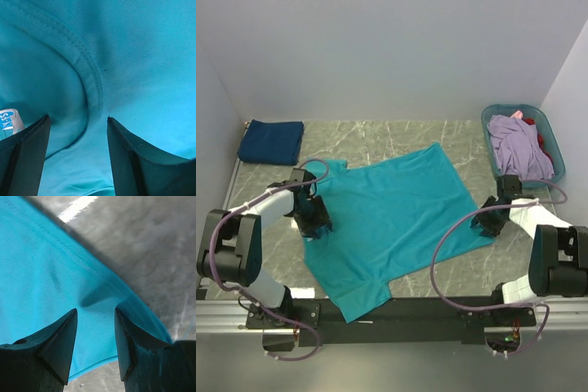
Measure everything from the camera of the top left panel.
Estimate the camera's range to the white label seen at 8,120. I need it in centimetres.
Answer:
Around 12.8 cm.
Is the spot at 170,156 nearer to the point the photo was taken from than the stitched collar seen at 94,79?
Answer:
Yes.
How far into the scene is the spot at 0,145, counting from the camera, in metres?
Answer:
The camera is 0.081 m from the spot at 0,145.
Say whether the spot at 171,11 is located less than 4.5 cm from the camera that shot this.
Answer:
No.
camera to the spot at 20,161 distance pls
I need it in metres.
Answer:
Looks like 0.082 m.
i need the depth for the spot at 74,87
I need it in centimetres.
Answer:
About 12.8 cm.
